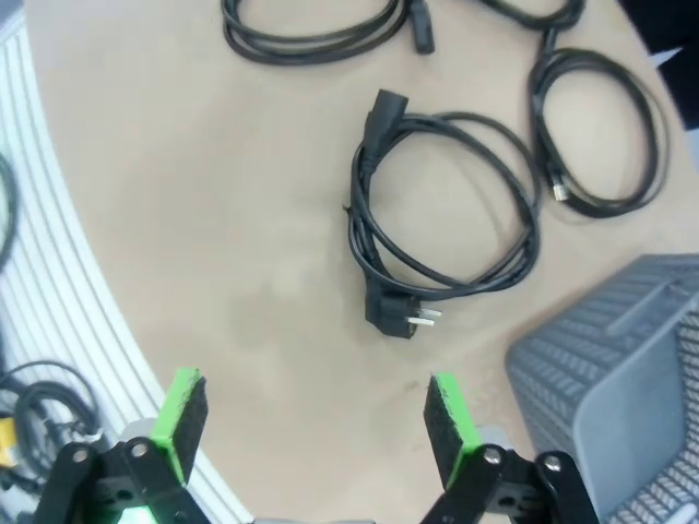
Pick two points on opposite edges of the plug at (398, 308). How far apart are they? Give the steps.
Physical size ≈ 3.2 cm
Edge pixels: (387, 335), (405, 294)
Size in the image = √((405 - 387)² + (335 - 294)²) = 45 px
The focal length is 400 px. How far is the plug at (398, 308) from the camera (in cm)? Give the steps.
Depth = focal length · physical size / size in the image = 400 · 3.2 / 45 = 28.4 cm
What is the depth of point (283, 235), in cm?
29.8
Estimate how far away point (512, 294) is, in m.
0.31
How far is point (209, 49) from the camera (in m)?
0.28
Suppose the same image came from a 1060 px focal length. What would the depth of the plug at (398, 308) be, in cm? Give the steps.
Depth = focal length · physical size / size in the image = 1060 · 3.2 / 45 = 75.4 cm
